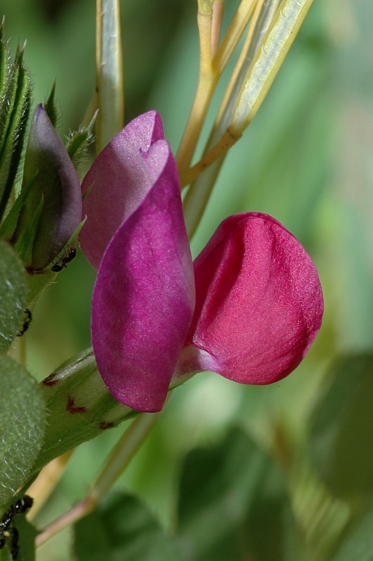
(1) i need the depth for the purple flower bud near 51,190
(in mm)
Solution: Roughly 61 mm from the viewpoint.
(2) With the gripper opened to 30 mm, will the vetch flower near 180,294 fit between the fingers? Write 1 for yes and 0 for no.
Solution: 1
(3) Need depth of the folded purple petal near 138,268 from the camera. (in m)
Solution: About 0.058 m.
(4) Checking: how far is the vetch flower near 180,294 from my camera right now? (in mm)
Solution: Depth: 60 mm.
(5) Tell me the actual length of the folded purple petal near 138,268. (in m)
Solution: 0.016 m end to end.
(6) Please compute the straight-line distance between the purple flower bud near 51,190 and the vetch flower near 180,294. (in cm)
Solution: Best guess: 0.9 cm.
